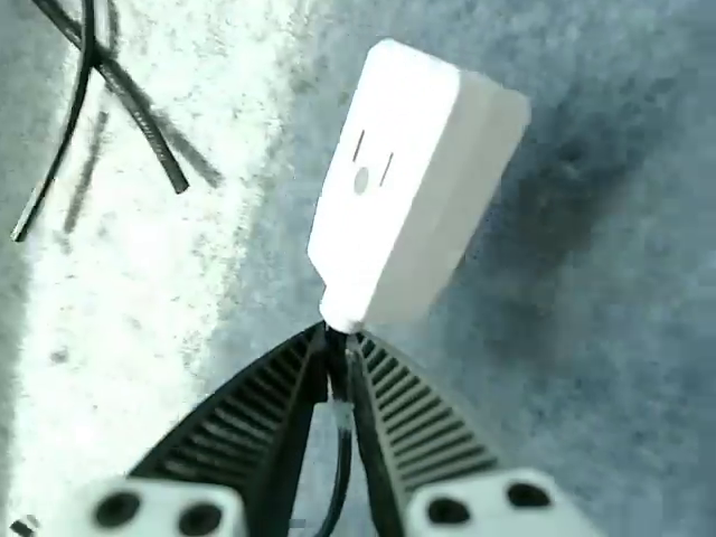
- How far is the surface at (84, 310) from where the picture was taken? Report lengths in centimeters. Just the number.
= 19.0
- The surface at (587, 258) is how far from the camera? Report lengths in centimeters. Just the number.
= 13.1
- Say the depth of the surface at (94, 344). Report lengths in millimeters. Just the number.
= 193
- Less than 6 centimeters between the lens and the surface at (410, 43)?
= no
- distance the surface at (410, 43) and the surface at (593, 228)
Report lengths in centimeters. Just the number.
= 6.7
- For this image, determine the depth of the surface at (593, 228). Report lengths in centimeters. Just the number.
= 12.9
